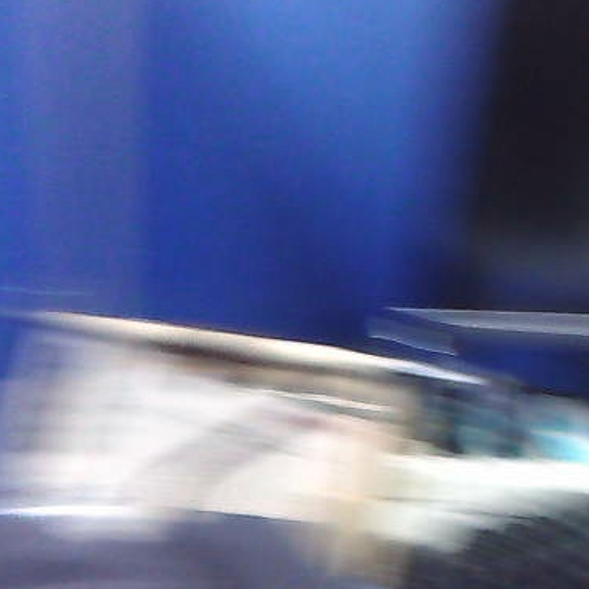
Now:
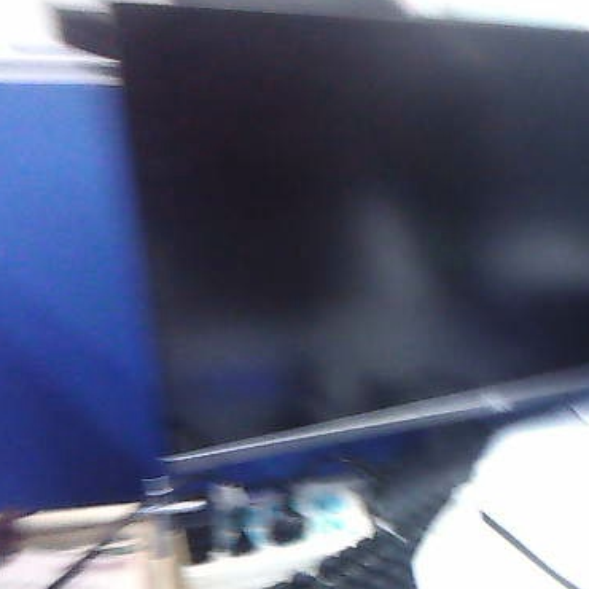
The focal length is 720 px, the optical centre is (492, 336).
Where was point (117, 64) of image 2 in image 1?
out of view
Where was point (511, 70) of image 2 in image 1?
out of view
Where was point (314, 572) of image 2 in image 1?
[540, 503]
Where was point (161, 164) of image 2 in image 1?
out of view
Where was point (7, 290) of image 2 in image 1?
[248, 62]
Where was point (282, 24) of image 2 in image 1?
out of view
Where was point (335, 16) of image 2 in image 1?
out of view
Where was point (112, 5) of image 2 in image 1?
out of view
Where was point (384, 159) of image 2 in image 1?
out of view
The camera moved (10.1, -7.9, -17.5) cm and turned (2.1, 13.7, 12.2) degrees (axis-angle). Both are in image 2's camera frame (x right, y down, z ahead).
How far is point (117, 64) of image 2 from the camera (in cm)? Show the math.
Match in image 1: out of view, so can't triangulate
Depth ≈ 49.5 cm
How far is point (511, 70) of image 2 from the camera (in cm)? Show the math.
Match in image 1: out of view, so can't triangulate
Depth ≈ 62.7 cm
